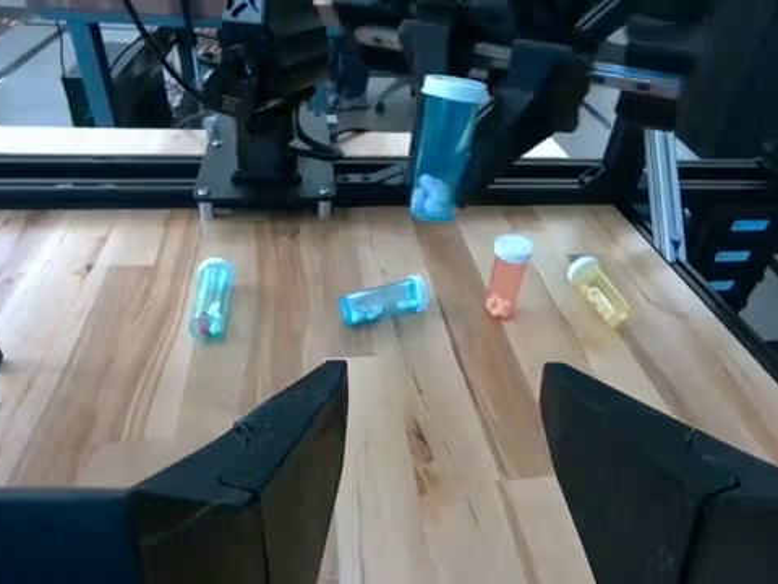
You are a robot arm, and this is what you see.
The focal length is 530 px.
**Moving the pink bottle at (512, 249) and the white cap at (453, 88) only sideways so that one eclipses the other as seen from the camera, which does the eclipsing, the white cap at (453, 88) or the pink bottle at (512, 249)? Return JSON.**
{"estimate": "the white cap"}

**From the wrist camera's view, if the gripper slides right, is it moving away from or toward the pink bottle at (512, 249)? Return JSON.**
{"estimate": "toward"}

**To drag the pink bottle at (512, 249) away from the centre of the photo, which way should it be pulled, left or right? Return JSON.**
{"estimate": "right"}

